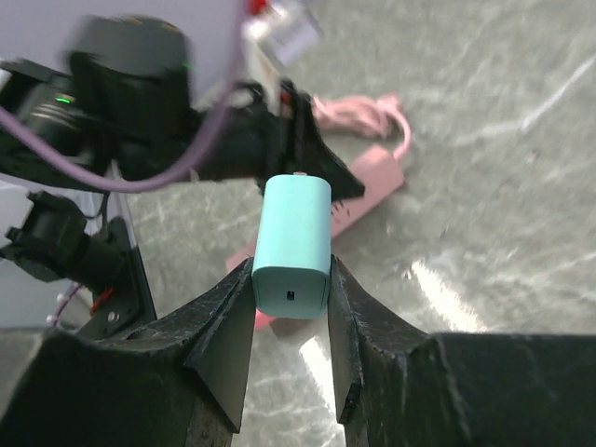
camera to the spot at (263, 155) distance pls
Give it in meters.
0.29 m.
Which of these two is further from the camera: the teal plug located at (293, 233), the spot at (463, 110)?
The spot at (463, 110).
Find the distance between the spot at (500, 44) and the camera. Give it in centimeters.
41 cm.
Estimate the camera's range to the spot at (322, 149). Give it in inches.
12 in.
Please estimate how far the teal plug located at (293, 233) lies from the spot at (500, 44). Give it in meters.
0.42 m.
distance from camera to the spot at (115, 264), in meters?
0.49 m.
